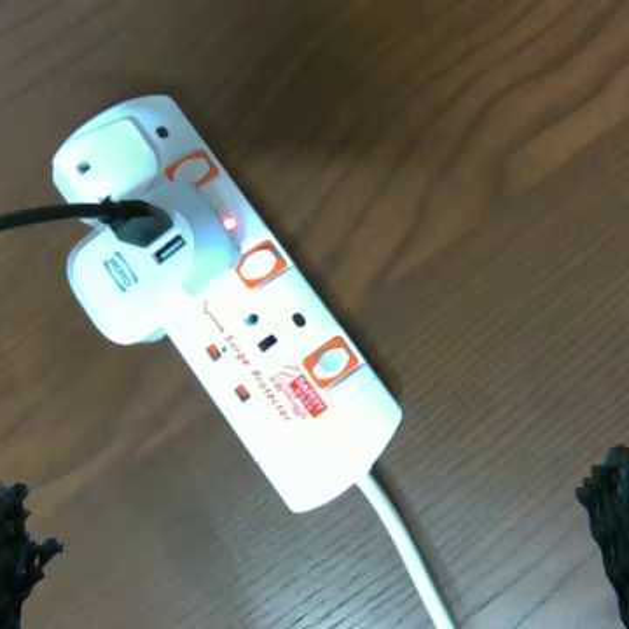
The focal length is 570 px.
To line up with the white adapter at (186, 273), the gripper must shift left.
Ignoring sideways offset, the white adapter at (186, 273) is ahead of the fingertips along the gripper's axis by 14.1 centimeters.
